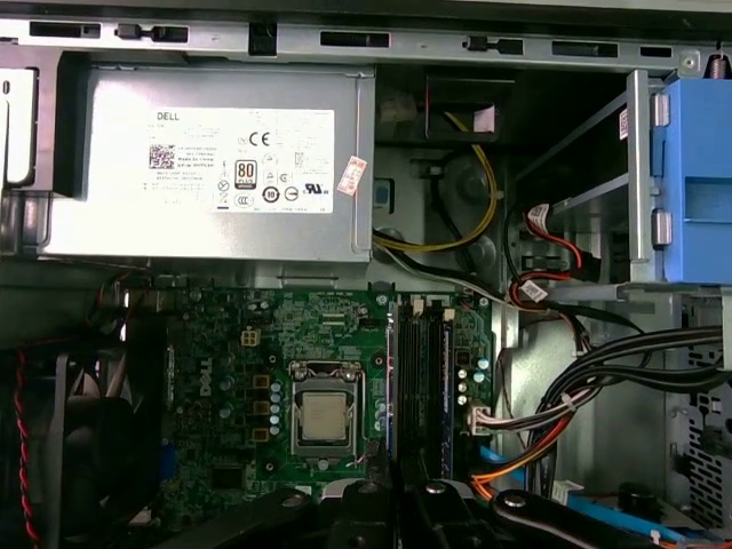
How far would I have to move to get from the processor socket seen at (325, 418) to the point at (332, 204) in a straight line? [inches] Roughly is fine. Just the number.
7
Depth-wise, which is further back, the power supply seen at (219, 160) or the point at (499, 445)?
point at (499, 445)
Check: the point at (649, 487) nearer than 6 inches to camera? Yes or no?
No.
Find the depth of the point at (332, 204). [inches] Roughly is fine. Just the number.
7
